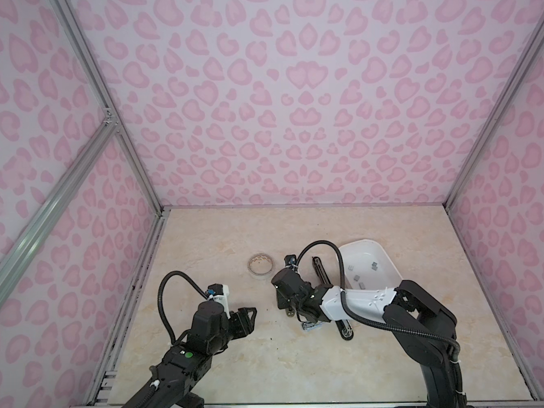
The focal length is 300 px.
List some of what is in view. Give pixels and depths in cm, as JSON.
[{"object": "clear tape roll", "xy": [260, 264], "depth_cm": 105.6}]
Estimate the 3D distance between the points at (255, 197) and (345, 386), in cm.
75.3
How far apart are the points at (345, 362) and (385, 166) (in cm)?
69.9
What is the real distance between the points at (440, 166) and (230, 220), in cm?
81.8
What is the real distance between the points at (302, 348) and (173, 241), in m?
0.61
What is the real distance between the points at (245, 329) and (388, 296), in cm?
36.8
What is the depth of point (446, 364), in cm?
52.2
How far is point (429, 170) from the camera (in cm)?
114.3
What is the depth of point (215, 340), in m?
0.69
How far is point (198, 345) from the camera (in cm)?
64.8
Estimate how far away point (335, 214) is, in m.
1.21
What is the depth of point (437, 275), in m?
1.03
